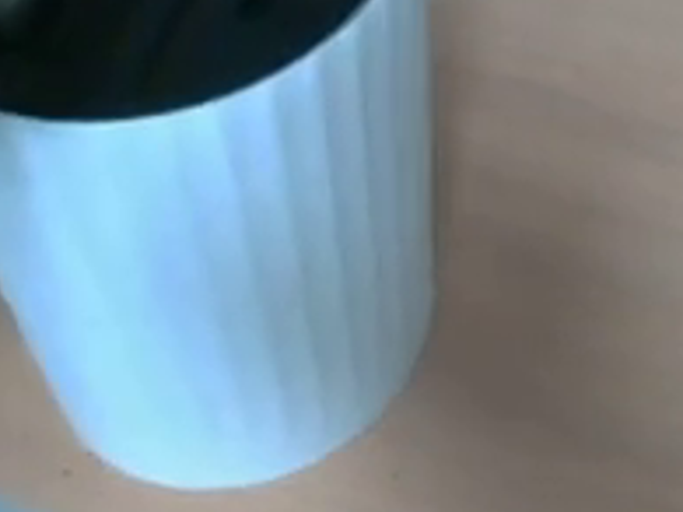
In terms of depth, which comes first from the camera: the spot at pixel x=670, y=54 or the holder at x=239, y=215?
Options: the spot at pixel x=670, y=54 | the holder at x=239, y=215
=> the holder at x=239, y=215
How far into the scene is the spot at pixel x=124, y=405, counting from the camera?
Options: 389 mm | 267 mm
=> 389 mm
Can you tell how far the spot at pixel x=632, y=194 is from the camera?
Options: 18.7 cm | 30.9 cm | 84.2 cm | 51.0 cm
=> 51.0 cm
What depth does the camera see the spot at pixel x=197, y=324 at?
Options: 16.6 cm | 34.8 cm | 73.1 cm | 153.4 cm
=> 34.8 cm
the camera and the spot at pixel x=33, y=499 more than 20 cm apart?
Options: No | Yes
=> Yes
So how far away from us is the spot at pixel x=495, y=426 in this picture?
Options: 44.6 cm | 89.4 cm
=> 44.6 cm
